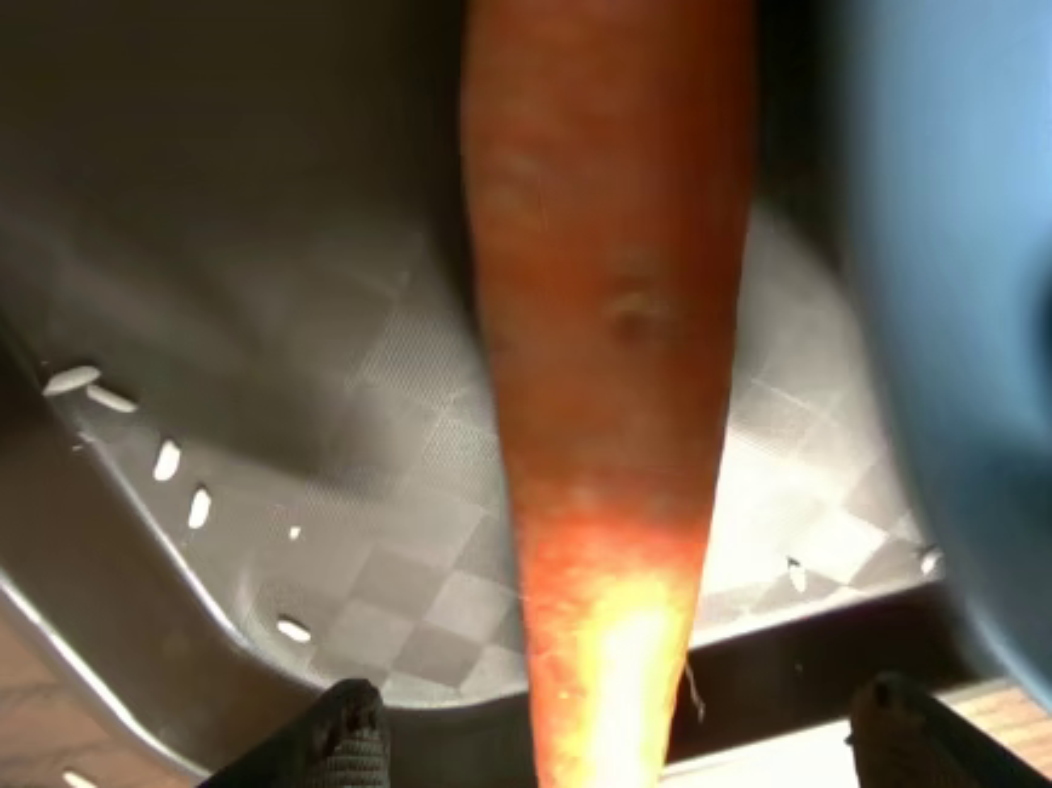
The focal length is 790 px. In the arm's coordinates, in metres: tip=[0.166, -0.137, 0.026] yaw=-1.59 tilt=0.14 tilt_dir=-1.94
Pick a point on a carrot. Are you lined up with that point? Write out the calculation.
Carrot: pixel (607, 81)
Spot straight below the gripper: (606, 665)
Gap right in the picture ≈ 0.000 m
Gap up in the picture ≈ 0.070 m
Picture right, in the arm's axes = (cos(yaw), sin(yaw)) = (cos(-1.59), sin(-1.59)) = (-0.019, -1.000)
Picture up, in the arm's axes = (-sin(yaw), cos(yaw)) = (1.000, -0.019)
Move = gap right * picture right + gap up * picture up = 0.000 * (-0.019, -1.000) + 0.070 * (1.000, -0.019) = (0.070, -0.001) m
Target = tip + move = (0.166, -0.137) + (0.070, -0.001) = (0.236, -0.138) m
Distance to move = sqrt(0.070^2 + (-0.001)^2) = 0.070 m
Lined up (within 0.02 m)? 0.070 >= 0.02, so no
